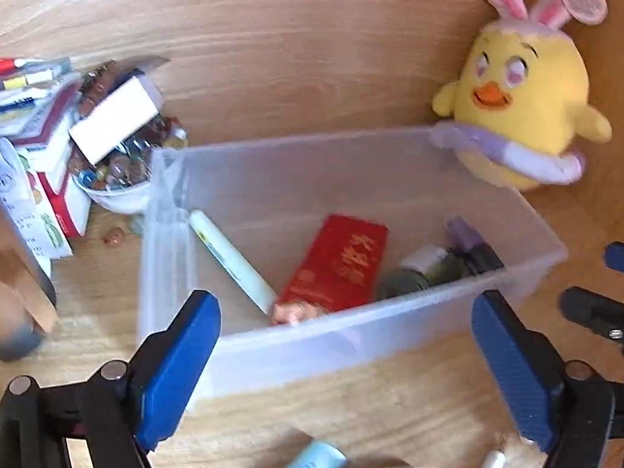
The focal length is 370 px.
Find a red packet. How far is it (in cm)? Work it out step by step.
Position in the image: (335, 278)
Edge pixels: (298, 266), (374, 284)
Apparent size = sqrt((374 - 298)**2 + (284 - 266)**2) = 78 px
Physical size ~ 5.4 cm
Depth = focal length * physical size / apparent size = 370 * 5.4 / 78 = 25.6 cm
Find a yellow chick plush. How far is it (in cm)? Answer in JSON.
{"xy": [518, 108], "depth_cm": 31.0}
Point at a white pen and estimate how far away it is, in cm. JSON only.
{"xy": [491, 465], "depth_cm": 16.4}
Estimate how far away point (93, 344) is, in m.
0.199
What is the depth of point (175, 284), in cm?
22.6
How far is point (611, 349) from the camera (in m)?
0.235
